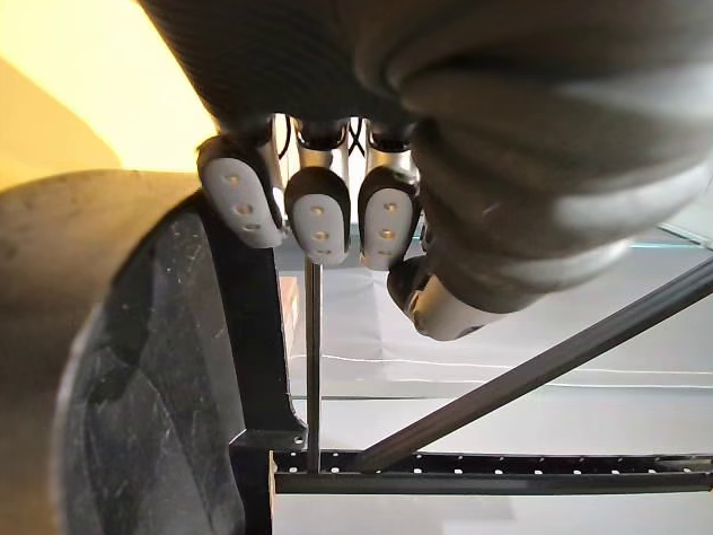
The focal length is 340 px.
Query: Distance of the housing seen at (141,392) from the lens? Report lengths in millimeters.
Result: About 110 mm.
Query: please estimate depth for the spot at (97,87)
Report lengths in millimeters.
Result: About 128 mm.
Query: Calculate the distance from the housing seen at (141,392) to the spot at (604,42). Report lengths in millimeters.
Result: About 135 mm.
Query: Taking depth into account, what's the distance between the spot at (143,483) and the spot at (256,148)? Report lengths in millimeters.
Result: About 114 mm.
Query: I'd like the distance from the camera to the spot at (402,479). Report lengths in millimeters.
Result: About 485 mm.
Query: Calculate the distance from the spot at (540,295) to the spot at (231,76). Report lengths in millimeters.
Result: About 73 mm.
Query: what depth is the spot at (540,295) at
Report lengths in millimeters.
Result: About 68 mm.
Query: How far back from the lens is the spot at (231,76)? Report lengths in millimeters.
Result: About 66 mm.
